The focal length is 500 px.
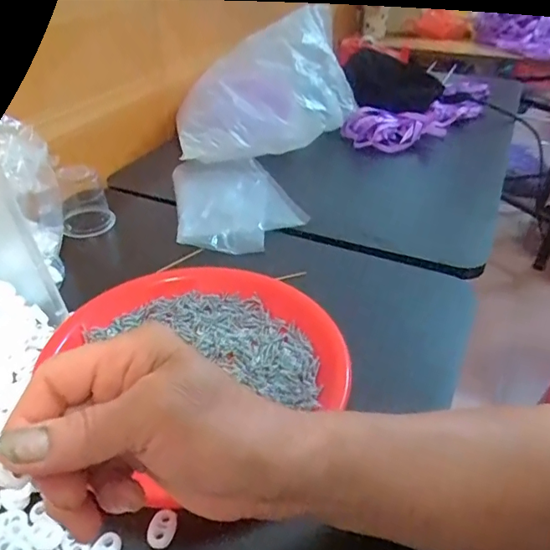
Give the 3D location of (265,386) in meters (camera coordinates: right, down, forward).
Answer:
(-0.007, 0.084, 0.374)

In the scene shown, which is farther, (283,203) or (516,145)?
(516,145)

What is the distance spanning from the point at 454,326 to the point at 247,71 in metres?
0.439

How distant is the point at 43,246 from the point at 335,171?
1.746ft

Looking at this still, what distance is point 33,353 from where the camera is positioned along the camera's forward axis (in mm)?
383

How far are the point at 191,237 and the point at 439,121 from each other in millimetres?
535

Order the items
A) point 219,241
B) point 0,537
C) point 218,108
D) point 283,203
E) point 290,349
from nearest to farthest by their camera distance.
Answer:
point 0,537
point 290,349
point 219,241
point 283,203
point 218,108

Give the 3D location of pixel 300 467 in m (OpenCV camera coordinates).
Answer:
(0.011, 0.085, 0.218)

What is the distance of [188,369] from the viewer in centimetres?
21.2

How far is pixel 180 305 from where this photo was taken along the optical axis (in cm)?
45.0

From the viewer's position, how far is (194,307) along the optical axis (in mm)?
448

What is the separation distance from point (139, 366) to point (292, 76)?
0.597 meters

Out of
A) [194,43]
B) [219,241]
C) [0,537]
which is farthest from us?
[194,43]

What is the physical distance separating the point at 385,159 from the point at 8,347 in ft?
2.103

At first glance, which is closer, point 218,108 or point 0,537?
point 0,537

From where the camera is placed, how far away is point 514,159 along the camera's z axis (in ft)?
6.476

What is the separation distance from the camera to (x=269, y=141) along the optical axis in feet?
2.287

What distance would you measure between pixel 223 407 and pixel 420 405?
0.602 meters

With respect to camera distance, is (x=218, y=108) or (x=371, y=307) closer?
(x=371, y=307)

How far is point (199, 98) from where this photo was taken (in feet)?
2.223

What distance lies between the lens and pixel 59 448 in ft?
0.640

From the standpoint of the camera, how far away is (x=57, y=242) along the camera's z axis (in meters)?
0.485

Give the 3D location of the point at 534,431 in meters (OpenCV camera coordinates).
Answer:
(0.156, 0.094, 0.303)
